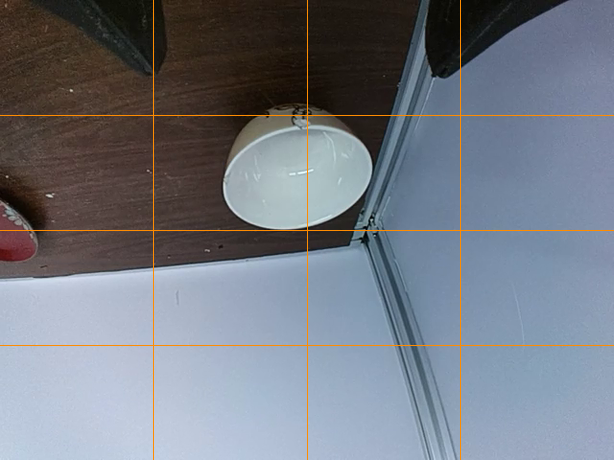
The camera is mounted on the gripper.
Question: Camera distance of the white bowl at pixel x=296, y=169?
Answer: Roughly 11.2 inches from the viewpoint.

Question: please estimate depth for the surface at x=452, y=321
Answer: 12.6 inches or so.

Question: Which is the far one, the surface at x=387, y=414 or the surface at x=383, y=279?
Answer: The surface at x=383, y=279 sits farther back.

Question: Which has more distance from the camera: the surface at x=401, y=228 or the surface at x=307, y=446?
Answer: The surface at x=401, y=228, I'd say.

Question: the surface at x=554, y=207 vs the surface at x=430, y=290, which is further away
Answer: The surface at x=430, y=290 is farther.

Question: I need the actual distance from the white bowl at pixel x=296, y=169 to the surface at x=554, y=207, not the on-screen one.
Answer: approx 8.3 inches

